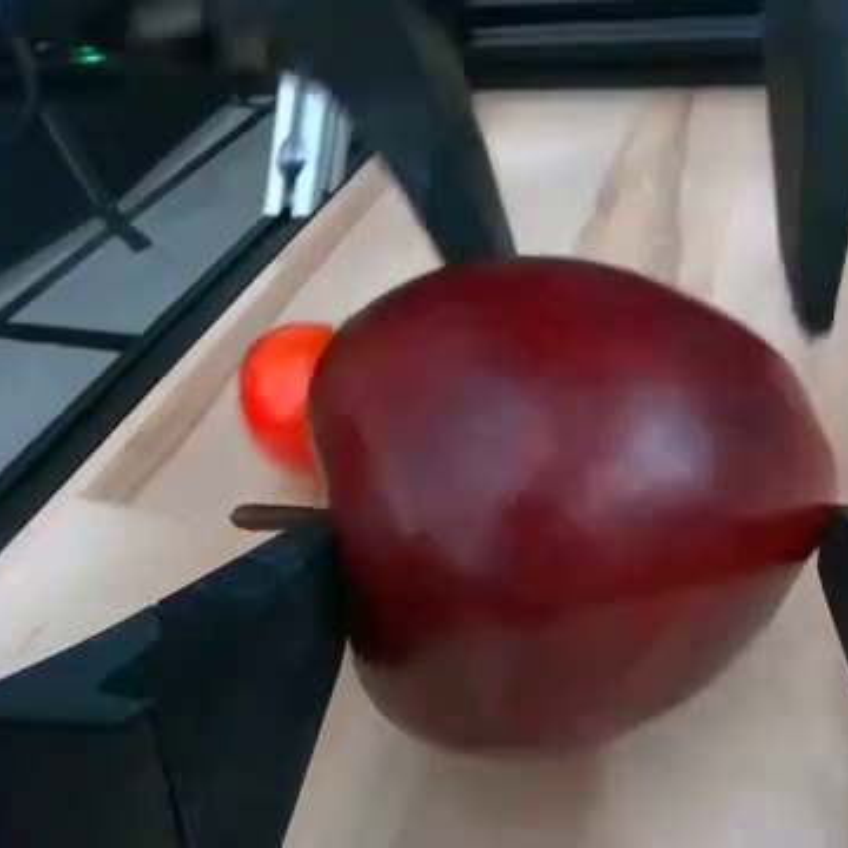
Operator: Which side should I shove the apple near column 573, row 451 from, right or left, so it slides out of the frame across the more distant side edge?
Robot: right
Operator: If the image were flipped top-to-bottom, would the small red tomato near column 281, row 361 lie to the right or left of the apple?
Robot: left
Operator: Imagine arms parked at each side of the frame. Which arm, left or right, would need to stretch more to reach the small red tomato near column 281, row 361?
Robot: right
Operator: If this scene were split into depth-ordered layers for compositing, would the layer for the small red tomato near column 281, row 361 sit below the layer for the apple?
Robot: yes
